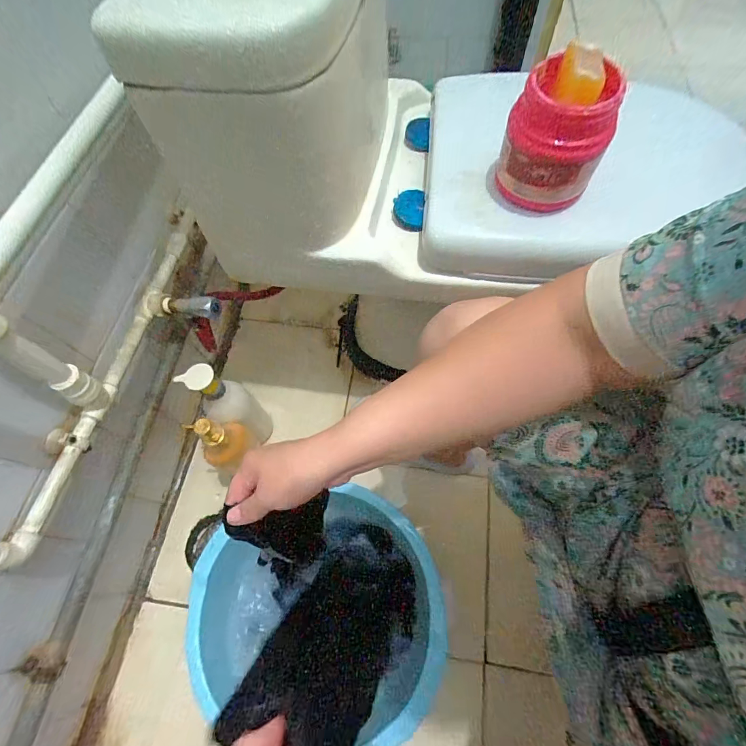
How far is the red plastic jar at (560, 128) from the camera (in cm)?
37.9
